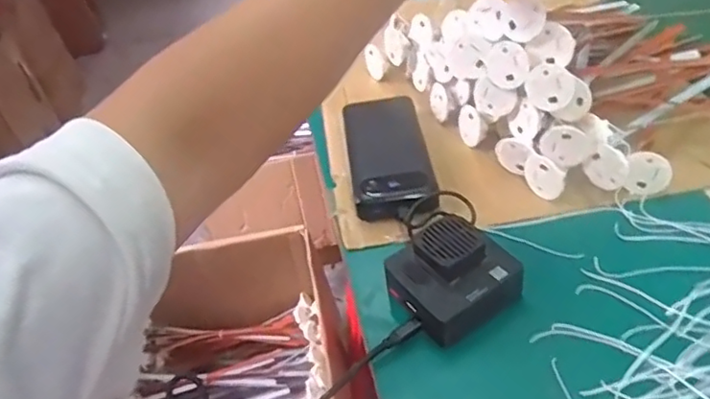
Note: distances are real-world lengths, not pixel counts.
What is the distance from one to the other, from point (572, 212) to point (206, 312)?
881 mm

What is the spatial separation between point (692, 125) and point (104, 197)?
509mm

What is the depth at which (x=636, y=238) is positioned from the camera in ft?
1.482

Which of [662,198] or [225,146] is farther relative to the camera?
[662,198]

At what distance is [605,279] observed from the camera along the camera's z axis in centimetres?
42.9

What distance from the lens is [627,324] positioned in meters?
0.400

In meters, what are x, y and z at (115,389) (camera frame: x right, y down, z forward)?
(-0.117, 0.093, 0.289)

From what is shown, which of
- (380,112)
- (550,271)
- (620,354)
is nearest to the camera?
(620,354)

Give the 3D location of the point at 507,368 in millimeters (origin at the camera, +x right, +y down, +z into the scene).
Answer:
(101, 112, 390)

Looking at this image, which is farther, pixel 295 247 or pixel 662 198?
pixel 295 247

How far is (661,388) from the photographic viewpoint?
0.362m

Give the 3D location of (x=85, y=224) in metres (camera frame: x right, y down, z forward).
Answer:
(-0.109, 0.010, 0.239)

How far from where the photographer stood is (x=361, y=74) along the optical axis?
2.223ft

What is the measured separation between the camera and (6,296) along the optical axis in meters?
0.210

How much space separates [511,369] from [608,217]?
0.535ft

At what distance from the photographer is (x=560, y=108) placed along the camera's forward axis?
490 mm

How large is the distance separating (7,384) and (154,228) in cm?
8.2

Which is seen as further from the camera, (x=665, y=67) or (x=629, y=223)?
(x=665, y=67)

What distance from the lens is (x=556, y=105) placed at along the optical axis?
1.577 feet

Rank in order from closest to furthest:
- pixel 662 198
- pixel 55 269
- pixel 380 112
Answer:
pixel 55 269 < pixel 662 198 < pixel 380 112

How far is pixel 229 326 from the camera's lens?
120.6cm

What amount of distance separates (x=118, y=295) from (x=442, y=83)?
16.46 inches

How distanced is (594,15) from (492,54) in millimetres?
267
